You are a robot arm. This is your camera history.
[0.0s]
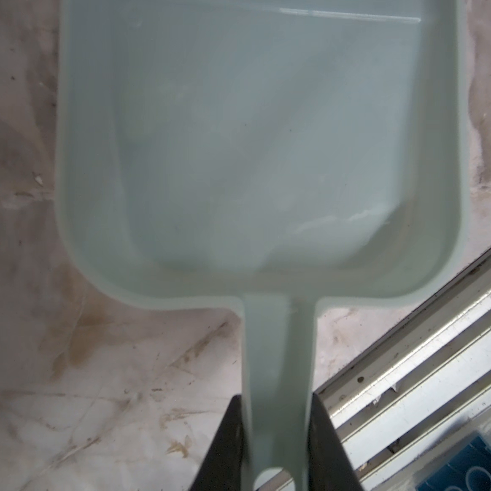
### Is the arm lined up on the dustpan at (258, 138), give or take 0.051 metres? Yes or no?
no

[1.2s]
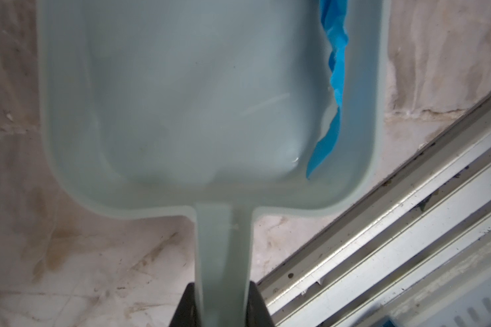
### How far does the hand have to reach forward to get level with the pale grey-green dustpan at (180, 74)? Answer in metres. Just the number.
0.047

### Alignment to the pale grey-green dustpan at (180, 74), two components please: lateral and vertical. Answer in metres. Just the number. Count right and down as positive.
(-0.016, -0.079)

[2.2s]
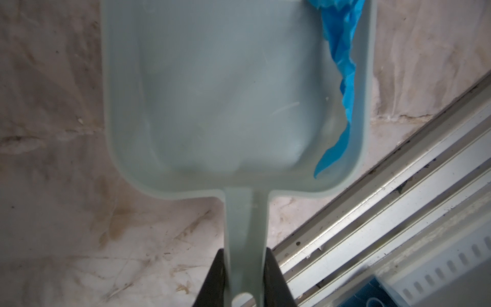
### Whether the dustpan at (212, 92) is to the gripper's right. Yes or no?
no

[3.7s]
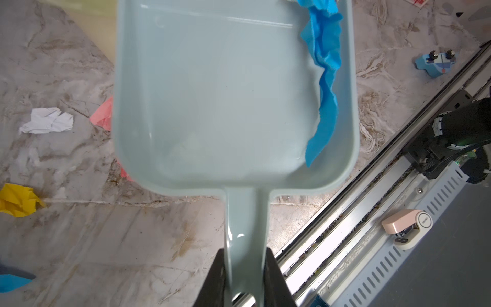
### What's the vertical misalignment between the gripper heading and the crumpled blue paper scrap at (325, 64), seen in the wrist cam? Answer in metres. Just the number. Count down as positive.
-0.090

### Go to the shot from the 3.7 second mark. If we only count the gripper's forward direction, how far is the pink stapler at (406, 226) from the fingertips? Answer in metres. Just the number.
0.133

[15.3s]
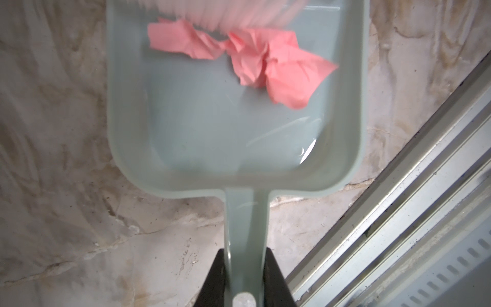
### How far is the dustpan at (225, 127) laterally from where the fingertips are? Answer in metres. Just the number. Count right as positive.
-0.009

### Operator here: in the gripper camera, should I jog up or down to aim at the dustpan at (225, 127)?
up

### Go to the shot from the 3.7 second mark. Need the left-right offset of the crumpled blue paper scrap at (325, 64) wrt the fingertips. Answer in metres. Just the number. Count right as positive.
0.052

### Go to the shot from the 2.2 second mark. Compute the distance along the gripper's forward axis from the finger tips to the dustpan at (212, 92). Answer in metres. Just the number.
0.046

